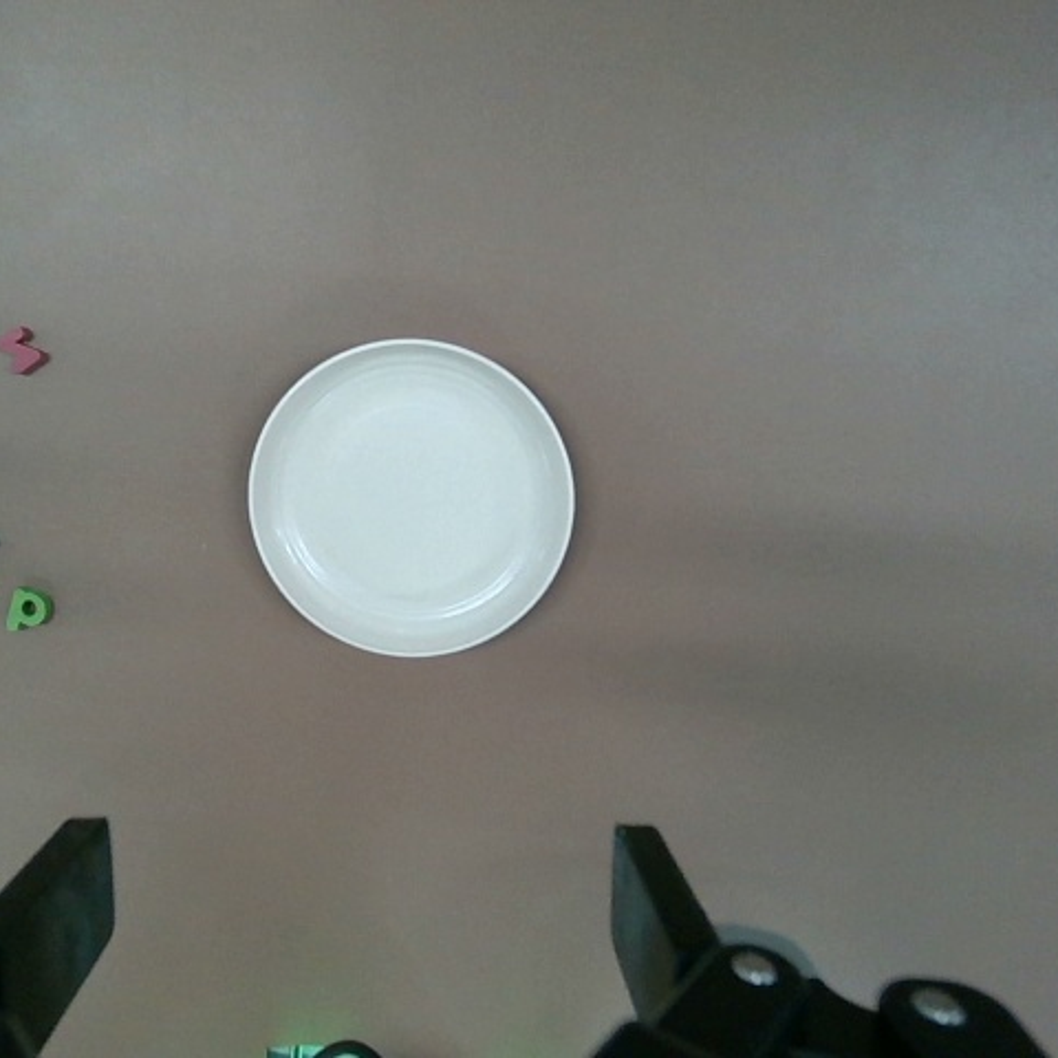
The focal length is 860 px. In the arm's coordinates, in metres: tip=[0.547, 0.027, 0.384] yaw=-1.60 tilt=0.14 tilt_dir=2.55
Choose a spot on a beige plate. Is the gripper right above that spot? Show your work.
Beige plate: at (411, 497)
Where the gripper would land: (448, 486)
Gap right in the picture ~ -0.023 m
Gap up in the picture ~ -0.008 m
Picture right, in the arm's axes = (cos(yaw), sin(yaw)) = (cos(-1.60), sin(-1.60)) = (-0.029, -1.000)
Picture up, in the arm's axes = (-sin(yaw), cos(yaw)) = (1.000, -0.029)
Move = gap right * picture right + gap up * picture up = -0.023 * (-0.029, -1.000) + (-0.008) * (1.000, -0.029) = (-0.007, 0.023) m
Goal = tip + move = (0.547, 0.027) + (-0.007, 0.023) = (0.540, 0.050) m
Length of the move = sqrt((-0.007)**2 + 0.023**2) = 0.024 m
Lined up (within 0.02 m)? 0.024 >= 0.02, so no
